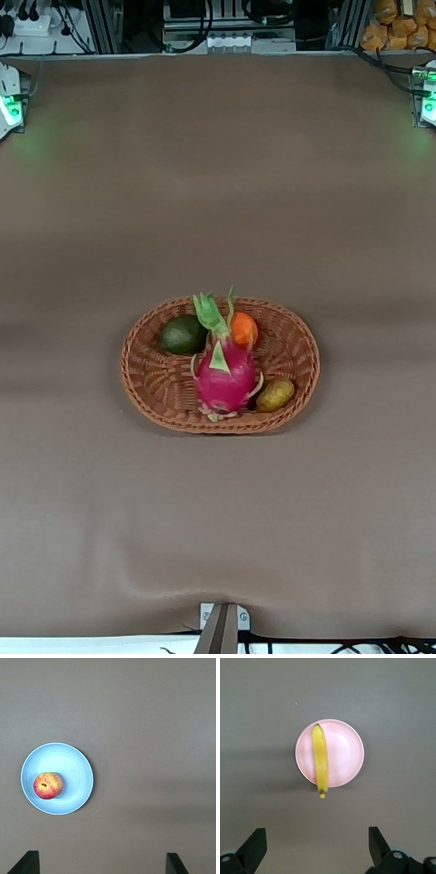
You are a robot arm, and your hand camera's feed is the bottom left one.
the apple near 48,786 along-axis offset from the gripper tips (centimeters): 39
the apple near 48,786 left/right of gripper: left
